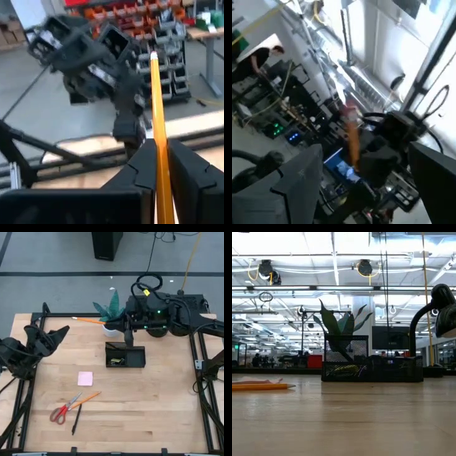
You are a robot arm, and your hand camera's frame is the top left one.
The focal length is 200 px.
camera to the spot at pixel (35, 134) distance pls
Give it in centimeters. Number only. Answer: 250
How far from the camera would you say the orange pencil @ (155, 118) is, in centimeters? Number only. Answer: 11
I'd like the distance from the camera to the spot at pixel (170, 98). Give it in centimeters. Number only. Answer: 224
Say how far the orange pencil @ (155, 118) is from the spot at pixel (170, 98). Give it in centimeters. Number only. Answer: 223
